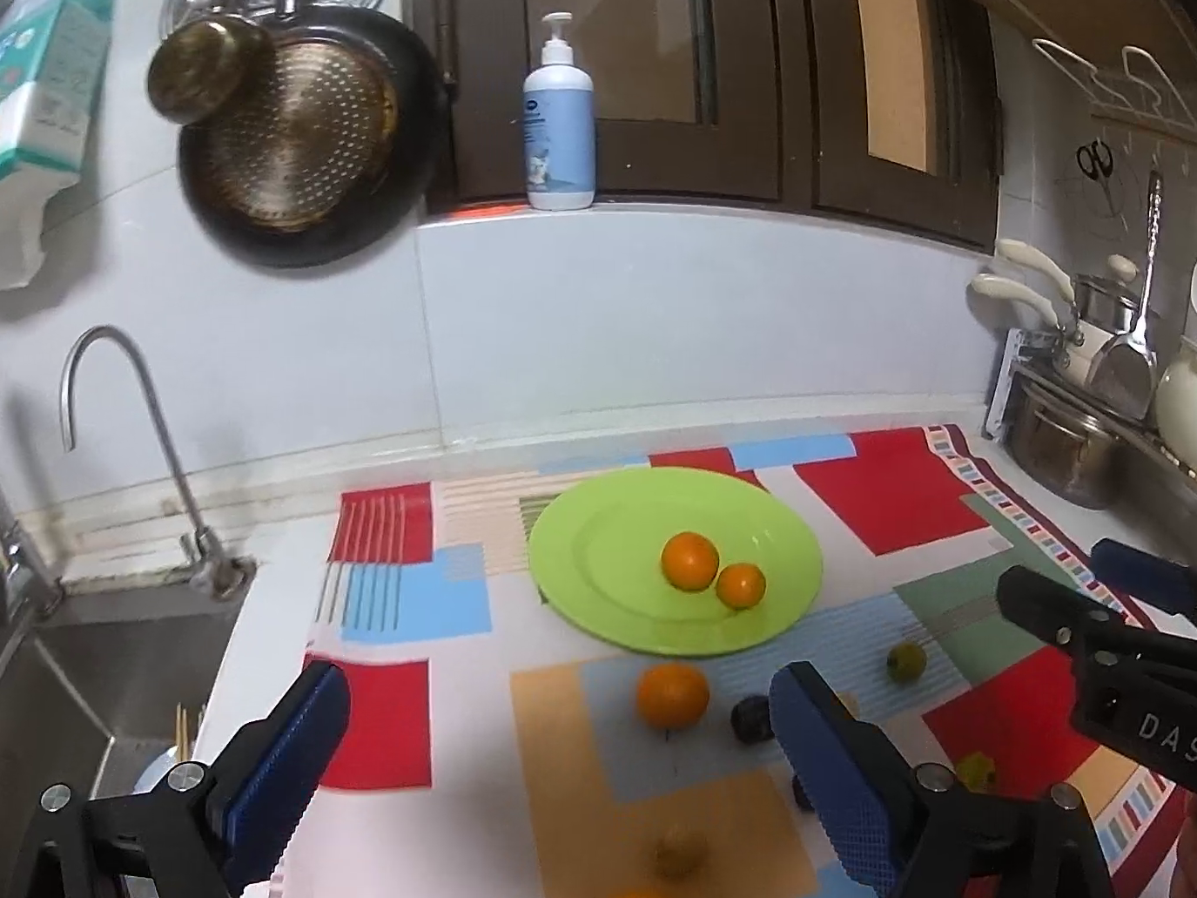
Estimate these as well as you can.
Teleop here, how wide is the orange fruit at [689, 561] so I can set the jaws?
About 3.9 cm

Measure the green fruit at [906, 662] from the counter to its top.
About 2.3 cm

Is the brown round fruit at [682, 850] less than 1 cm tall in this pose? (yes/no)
No

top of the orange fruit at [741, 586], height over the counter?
About 3.4 cm

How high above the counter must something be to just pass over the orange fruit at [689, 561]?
About 3.8 cm

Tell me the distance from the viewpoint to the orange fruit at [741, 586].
About 33.0 cm

